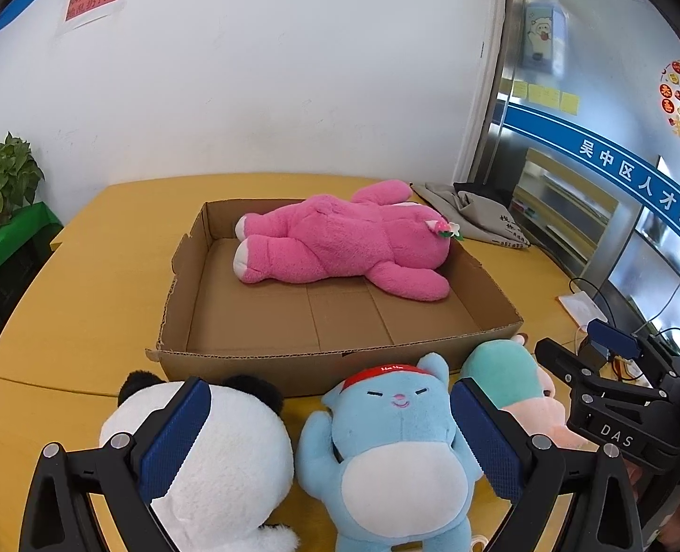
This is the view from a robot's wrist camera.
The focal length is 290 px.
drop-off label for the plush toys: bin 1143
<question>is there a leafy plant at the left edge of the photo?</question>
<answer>yes, there is</answer>
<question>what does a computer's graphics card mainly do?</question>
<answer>renders images for the display</answer>
<question>What's the range from the camera to the shallow cardboard box near [222, 361]?</question>
<answer>Around 22.6 centimetres</answer>
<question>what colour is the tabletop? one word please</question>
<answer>yellow</answer>
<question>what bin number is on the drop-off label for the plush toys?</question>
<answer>the label says bin 1143.</answer>
<question>What's the depth of the spot near [349, 248] in this frame?</question>
<answer>Around 41.9 centimetres</answer>
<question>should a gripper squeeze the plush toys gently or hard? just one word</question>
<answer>gently</answer>
